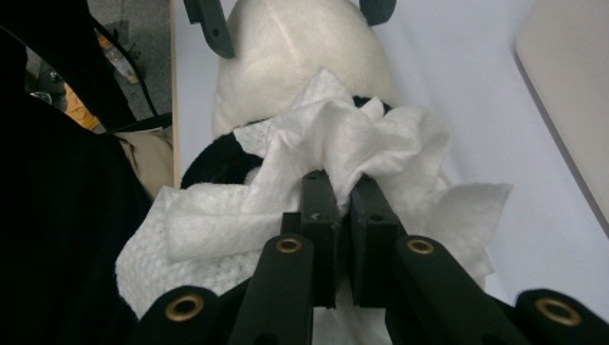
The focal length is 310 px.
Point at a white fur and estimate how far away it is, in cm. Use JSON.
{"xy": [296, 38], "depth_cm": 16.5}
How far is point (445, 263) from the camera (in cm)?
6.4
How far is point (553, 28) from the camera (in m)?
0.236
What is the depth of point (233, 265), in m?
0.099
